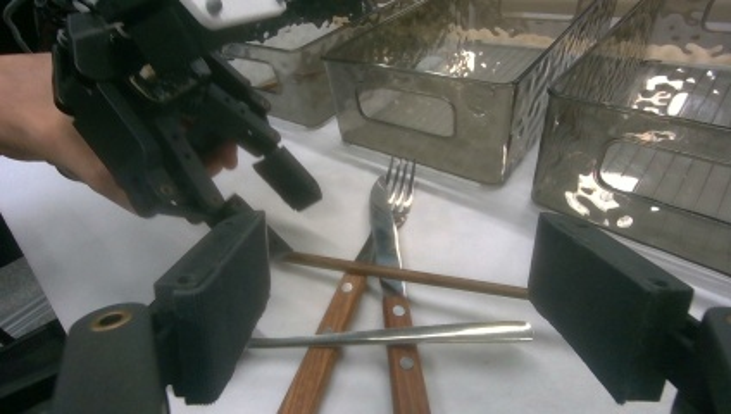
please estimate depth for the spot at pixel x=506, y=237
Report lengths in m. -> 0.227 m
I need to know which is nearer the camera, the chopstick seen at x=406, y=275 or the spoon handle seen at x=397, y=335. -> the spoon handle
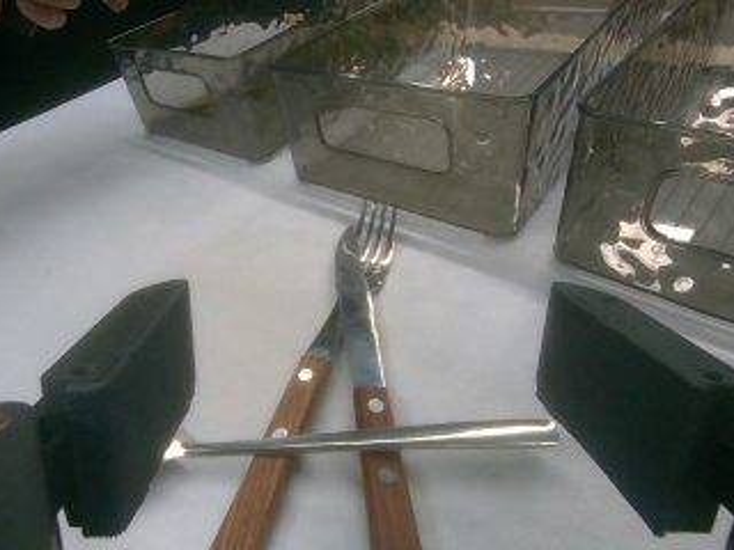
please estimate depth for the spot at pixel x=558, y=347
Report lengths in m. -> 0.100 m
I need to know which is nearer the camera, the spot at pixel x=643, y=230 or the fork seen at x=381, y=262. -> the spot at pixel x=643, y=230
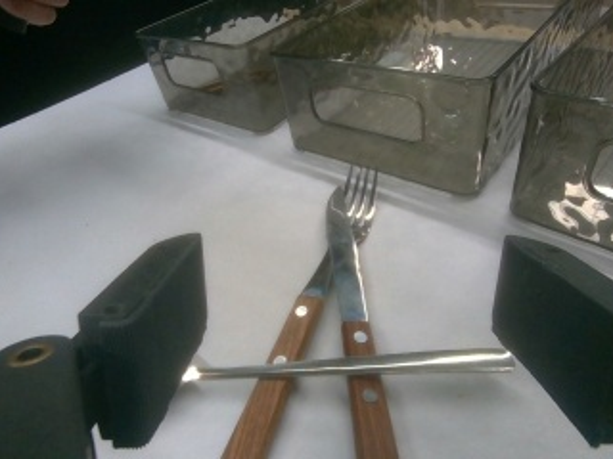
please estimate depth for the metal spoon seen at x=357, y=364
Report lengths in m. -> 0.167 m
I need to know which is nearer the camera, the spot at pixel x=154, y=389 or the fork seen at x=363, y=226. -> the spot at pixel x=154, y=389
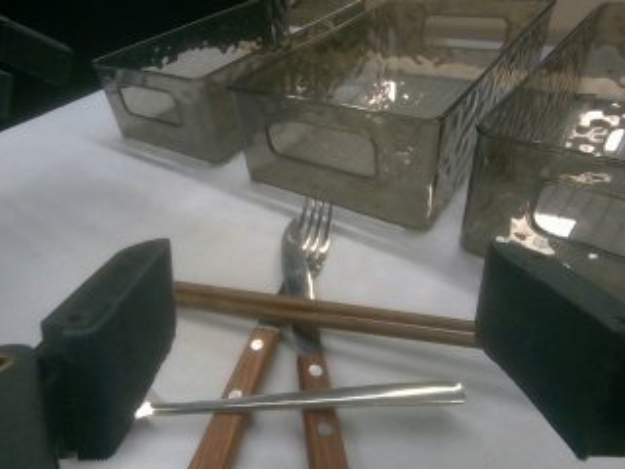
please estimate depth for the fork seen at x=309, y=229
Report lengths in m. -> 0.286 m
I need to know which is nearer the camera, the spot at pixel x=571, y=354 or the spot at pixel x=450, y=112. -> the spot at pixel x=571, y=354
